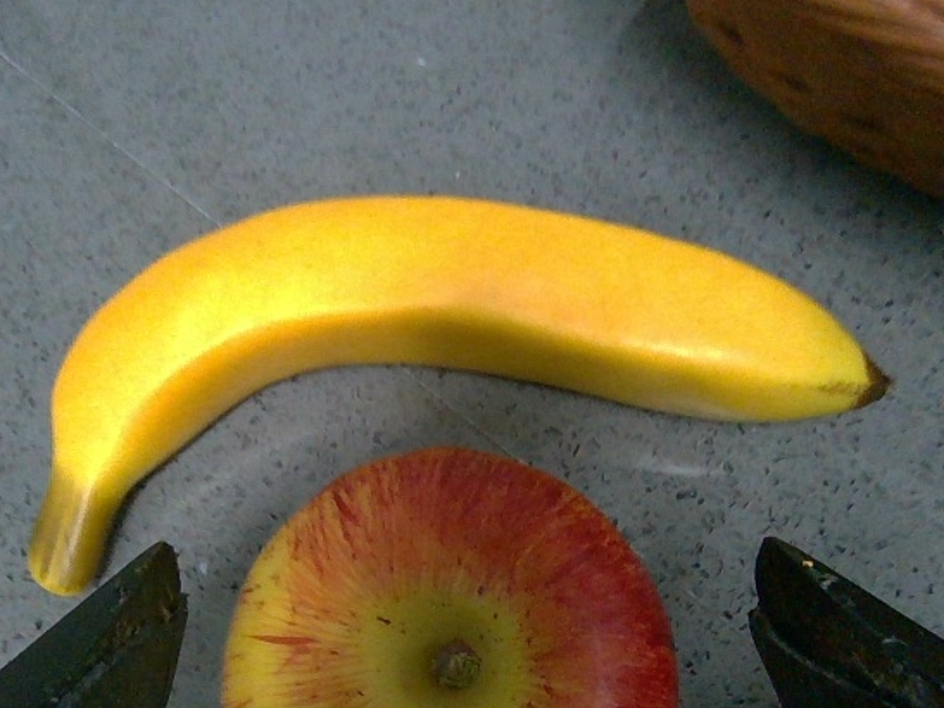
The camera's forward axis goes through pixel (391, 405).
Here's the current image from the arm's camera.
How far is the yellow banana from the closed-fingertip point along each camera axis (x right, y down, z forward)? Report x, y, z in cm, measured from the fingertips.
[3.2, -4.3, 4.7]
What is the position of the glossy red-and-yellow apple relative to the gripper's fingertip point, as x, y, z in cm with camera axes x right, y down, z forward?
[-0.1, 1.0, -1.0]
